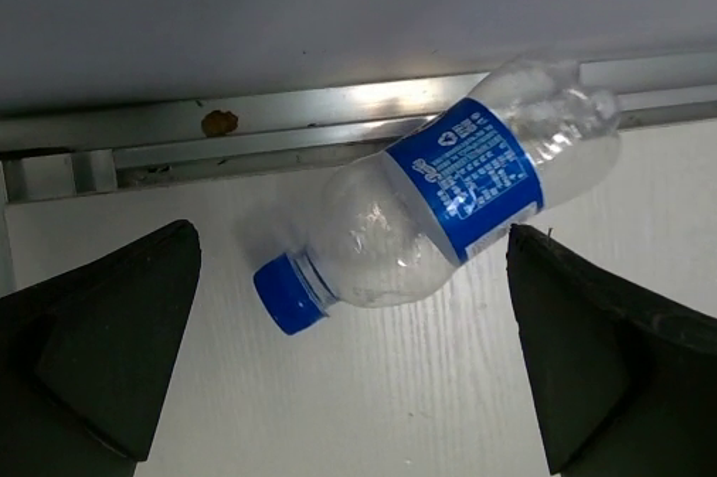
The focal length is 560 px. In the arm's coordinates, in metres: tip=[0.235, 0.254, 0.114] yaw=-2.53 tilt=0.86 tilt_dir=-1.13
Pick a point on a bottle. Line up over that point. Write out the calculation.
Bottle: pixel (404, 214)
Where the gripper would land: (324, 210)
Offset right in the image ≈ 0.028 m
Offset up in the image ≈ 0.000 m
Image right, in the arm's axes = (cos(yaw), sin(yaw)) = (cos(-2.53), sin(-2.53)) = (-0.819, -0.574)
Image up, in the arm's axes = (-sin(yaw), cos(yaw)) = (0.574, -0.819)
Move = offset right * image right + offset up * image up = 0.028 * (-0.819, -0.574) + 0.000 * (0.574, -0.819) = (-0.023, -0.016) m
Goal = tip + move = (0.235, 0.254) + (-0.023, -0.016) = (0.212, 0.238) m
Length of the move = sqrt((-0.023)^2 + (-0.016)^2) = 0.028 m
Already lined up (within 0.02 m)? 0.028 >= 0.02, so no
